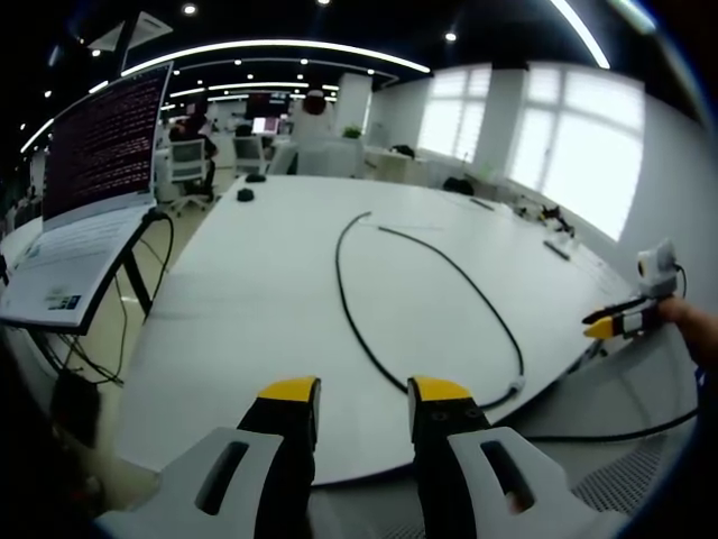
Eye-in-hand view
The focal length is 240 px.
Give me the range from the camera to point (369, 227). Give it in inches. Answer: Around 25.3 inches
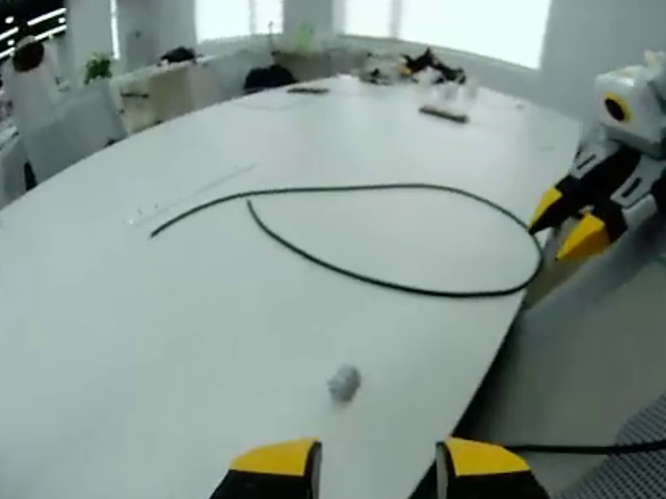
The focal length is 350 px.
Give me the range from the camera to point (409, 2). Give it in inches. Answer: Around 77.6 inches
